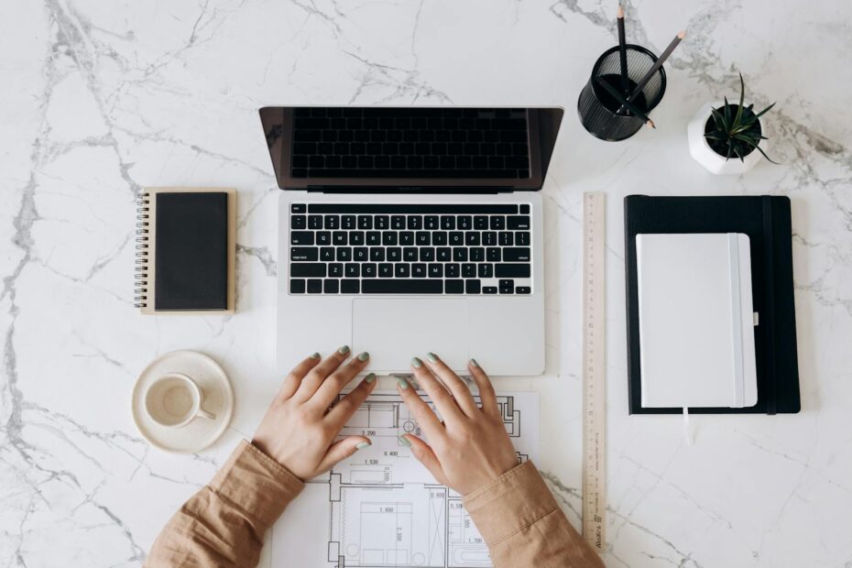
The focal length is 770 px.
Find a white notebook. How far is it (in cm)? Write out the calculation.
Position in the image: (696, 321)
Endpoints: (689, 234), (702, 405)
Size in the image = √((702 − 689)² + (405 − 234)²) = 171 px
Actual size ≈ 19.3 cm
Depth = focal length × actual size / size in the image = 770 × 19.3 / 171 = 86.9 cm
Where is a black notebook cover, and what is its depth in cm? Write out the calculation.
Position in the image: (763, 278)
Endpoints: (692, 197), (778, 411)
Size in the image = √((778 − 692)² + (411 − 197)²) = 231 px
Actual size ≈ 26.7 cm
Depth = focal length × actual size / size in the image = 770 × 26.7 / 231 = 89.0 cm
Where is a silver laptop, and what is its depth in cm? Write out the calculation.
Position in the image: (411, 233)
Endpoints: (282, 191), (543, 274)
Size in the image = √((543 − 282)² + (274 − 191)²) = 274 px
Actual size ≈ 31.1 cm
Depth = focal length × actual size / size in the image = 770 × 31.1 / 274 = 87.4 cm
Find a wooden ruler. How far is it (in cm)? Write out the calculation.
Position in the image: (594, 370)
Endpoints: (594, 191), (599, 551)
Size in the image = √((599 − 594)² + (551 − 191)²) = 360 px
Actual size ≈ 41.7 cm
Depth = focal length × actual size / size in the image = 770 × 41.7 / 360 = 89.2 cm
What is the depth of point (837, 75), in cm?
91.7
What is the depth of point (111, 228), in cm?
90.4
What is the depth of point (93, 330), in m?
0.894
